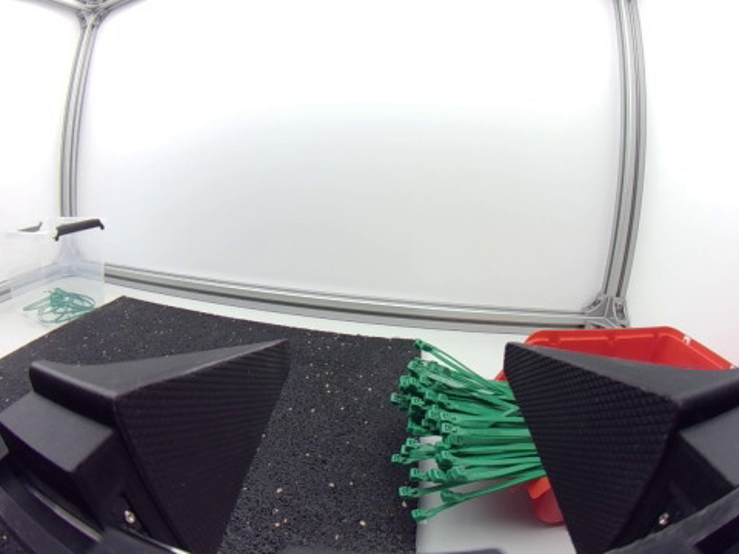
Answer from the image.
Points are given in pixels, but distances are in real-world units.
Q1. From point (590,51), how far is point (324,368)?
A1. 0.725 m

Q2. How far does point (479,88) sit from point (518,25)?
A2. 0.162 m

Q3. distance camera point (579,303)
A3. 0.599 m

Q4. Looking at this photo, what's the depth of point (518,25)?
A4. 0.480 m

